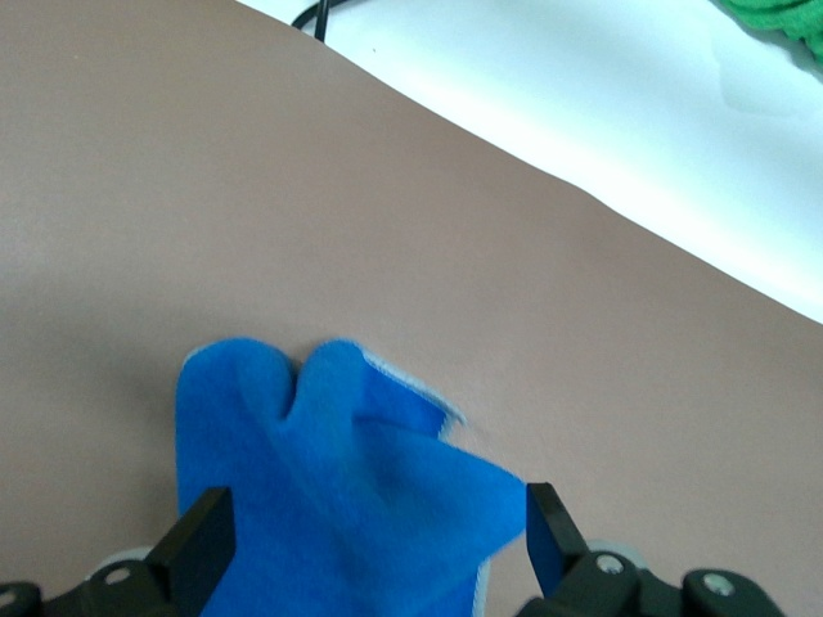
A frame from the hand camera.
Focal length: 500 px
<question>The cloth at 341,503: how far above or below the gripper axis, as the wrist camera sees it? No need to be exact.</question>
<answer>0.01 meters down.</answer>
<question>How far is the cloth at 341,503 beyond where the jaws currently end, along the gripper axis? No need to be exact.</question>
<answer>Approx. 0.01 meters.</answer>
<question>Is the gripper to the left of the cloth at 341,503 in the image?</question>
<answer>No.</answer>
